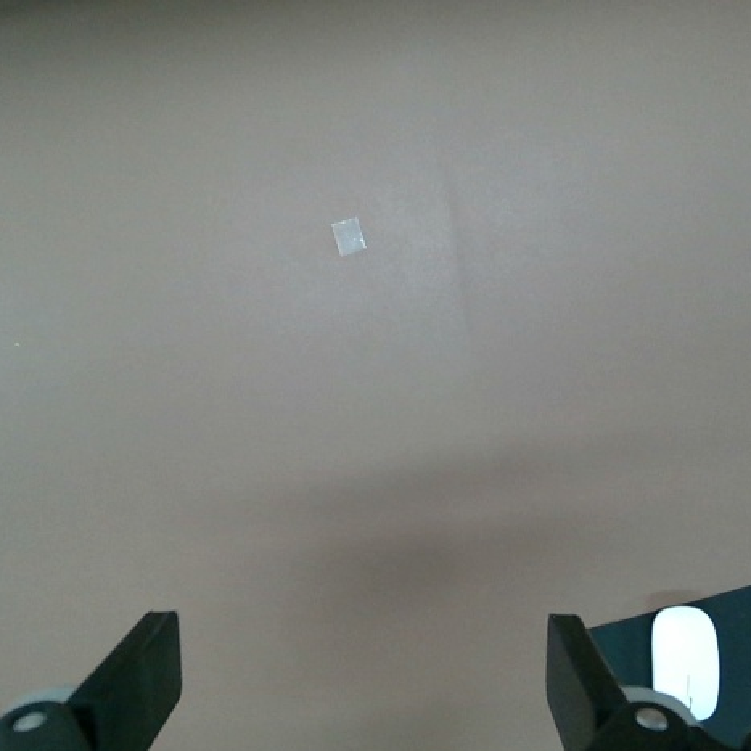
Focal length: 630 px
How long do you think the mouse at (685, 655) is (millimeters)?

92 millimeters

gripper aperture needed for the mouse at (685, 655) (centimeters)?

5.9 centimeters

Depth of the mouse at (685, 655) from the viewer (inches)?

22.2 inches

